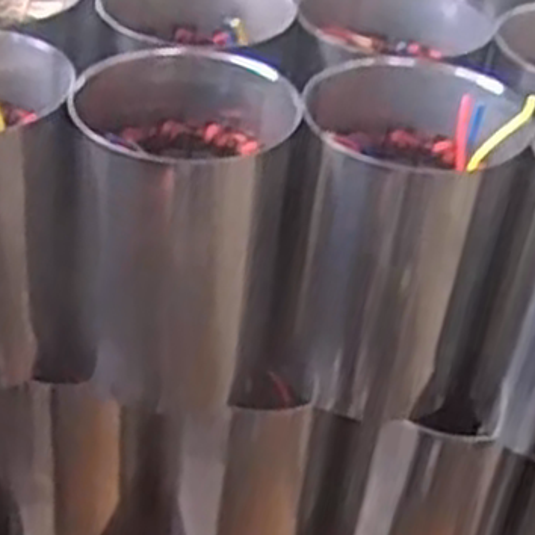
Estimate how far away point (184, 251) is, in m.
0.465
